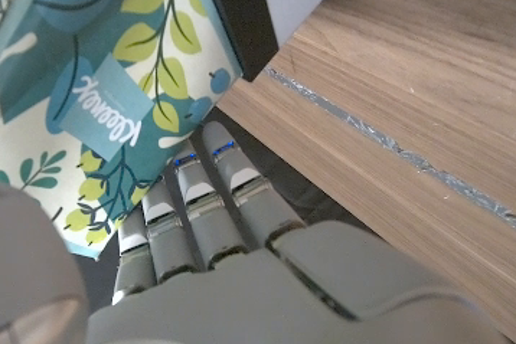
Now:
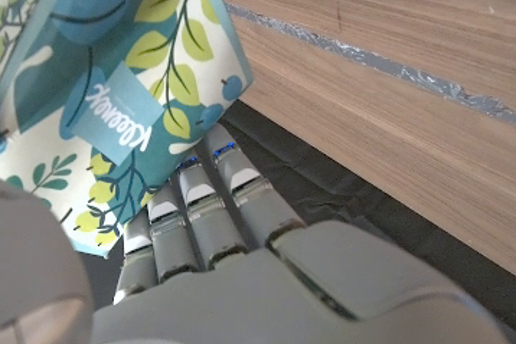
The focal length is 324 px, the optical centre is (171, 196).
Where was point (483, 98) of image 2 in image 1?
[413, 154]
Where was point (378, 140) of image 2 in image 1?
[334, 166]
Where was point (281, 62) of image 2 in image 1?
[247, 86]
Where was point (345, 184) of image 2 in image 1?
[308, 198]
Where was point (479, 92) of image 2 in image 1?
[409, 149]
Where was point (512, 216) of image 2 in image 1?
[444, 247]
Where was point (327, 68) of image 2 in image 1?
[287, 100]
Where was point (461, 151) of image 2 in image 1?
[401, 190]
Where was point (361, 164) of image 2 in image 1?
[322, 182]
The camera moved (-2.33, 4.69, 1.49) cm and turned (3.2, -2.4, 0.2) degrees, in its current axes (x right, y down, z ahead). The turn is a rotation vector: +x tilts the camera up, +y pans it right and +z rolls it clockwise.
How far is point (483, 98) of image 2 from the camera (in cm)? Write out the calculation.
Match in image 1: (413, 154)
Lens distortion: small, but non-square pixels can throw off triangulation
Depth ≈ 22.9 cm
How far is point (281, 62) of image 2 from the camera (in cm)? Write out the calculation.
Match in image 1: (247, 86)
Lens distortion: small, but non-square pixels can throw off triangulation
Depth ≈ 40.9 cm
